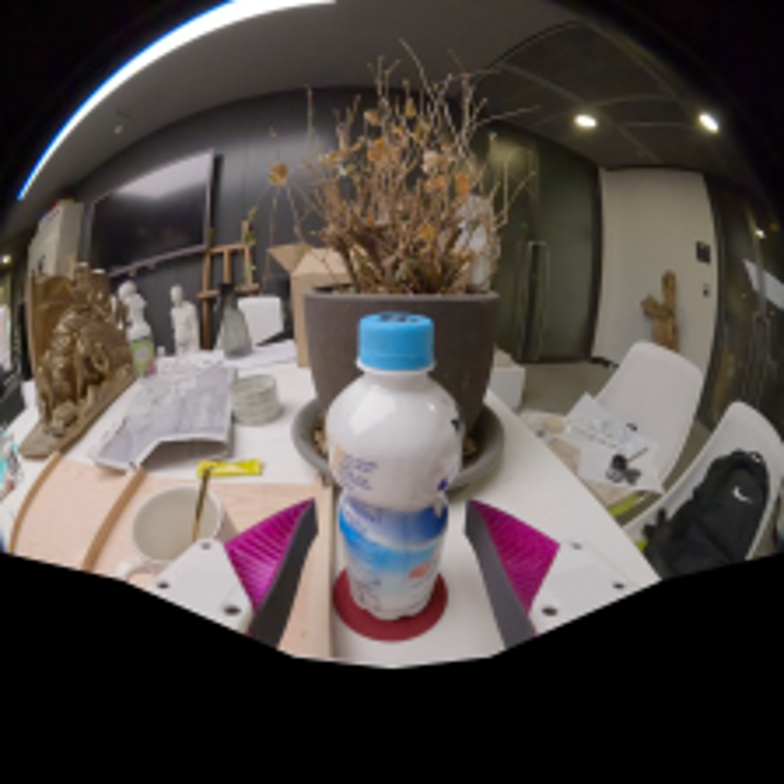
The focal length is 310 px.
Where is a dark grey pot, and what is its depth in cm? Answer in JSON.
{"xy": [463, 323], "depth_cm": 26.7}
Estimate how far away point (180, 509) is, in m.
0.192
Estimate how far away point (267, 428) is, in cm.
43.6
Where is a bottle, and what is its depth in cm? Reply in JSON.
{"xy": [393, 435], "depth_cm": 11.2}
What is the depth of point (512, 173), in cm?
226.9
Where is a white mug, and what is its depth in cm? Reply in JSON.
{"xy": [166, 519], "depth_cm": 18.0}
